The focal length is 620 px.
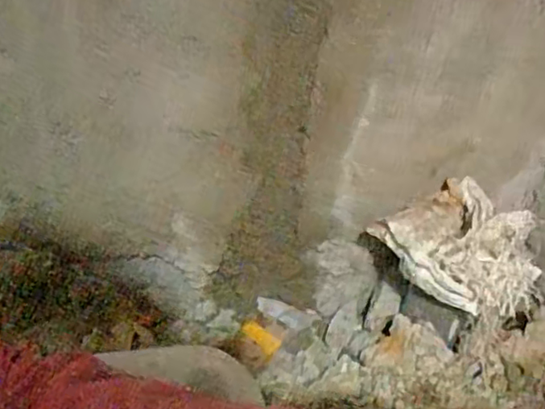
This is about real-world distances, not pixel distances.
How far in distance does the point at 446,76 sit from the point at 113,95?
42.4 centimetres

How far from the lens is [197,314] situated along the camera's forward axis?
1022mm

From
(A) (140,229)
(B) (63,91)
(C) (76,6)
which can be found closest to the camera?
(C) (76,6)

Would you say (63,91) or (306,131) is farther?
(306,131)

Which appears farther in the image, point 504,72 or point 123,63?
point 504,72

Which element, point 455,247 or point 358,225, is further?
point 358,225

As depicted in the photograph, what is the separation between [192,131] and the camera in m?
0.811

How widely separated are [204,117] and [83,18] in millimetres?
193

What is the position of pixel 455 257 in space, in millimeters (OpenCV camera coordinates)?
(228, 66, 774)

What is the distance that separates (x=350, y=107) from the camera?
0.837 m

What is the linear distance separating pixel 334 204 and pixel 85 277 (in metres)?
0.400

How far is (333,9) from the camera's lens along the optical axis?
0.721 metres

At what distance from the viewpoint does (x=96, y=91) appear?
747mm

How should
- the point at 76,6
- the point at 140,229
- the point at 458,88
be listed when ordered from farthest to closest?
the point at 140,229, the point at 458,88, the point at 76,6

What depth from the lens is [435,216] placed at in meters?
0.834

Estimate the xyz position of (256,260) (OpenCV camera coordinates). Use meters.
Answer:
(-0.026, 0.090, 0.982)

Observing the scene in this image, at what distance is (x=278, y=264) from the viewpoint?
0.995 meters

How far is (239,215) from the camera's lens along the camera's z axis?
3.025 feet

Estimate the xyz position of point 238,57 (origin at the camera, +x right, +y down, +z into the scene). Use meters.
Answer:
(-0.041, -0.178, 0.751)

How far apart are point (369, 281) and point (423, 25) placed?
18.37 inches

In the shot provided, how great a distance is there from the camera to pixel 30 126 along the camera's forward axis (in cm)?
77.3

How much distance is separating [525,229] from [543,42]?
242mm

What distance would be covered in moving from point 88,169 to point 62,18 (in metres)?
0.221
